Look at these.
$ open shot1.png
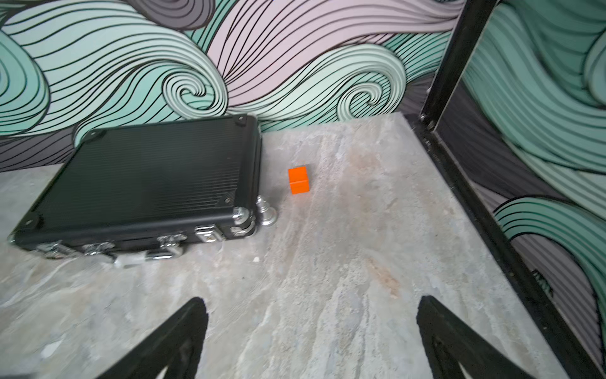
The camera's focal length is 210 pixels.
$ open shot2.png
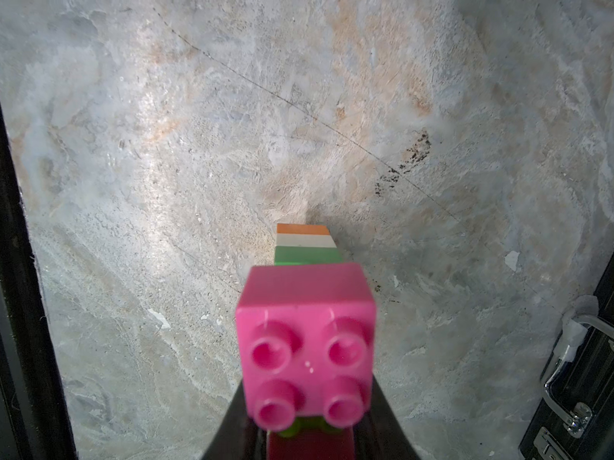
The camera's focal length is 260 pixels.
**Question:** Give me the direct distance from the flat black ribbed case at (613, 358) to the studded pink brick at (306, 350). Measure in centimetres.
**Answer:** 34.0

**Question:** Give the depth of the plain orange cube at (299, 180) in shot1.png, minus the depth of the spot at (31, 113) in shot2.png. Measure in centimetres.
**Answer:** 16.9

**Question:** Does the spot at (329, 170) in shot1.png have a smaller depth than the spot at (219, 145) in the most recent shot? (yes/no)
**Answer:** No.

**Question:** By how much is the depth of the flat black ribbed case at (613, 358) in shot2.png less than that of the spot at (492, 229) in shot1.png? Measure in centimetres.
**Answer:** 8.6

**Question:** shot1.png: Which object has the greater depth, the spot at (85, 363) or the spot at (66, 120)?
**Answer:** spot at (66, 120)

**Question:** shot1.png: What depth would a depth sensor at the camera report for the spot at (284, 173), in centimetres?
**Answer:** 38.6

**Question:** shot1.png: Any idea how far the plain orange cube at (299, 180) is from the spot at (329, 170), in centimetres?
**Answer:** 7.5

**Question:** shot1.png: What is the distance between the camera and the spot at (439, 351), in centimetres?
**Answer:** 8.1

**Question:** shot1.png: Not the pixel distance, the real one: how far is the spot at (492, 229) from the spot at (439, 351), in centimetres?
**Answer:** 32.8

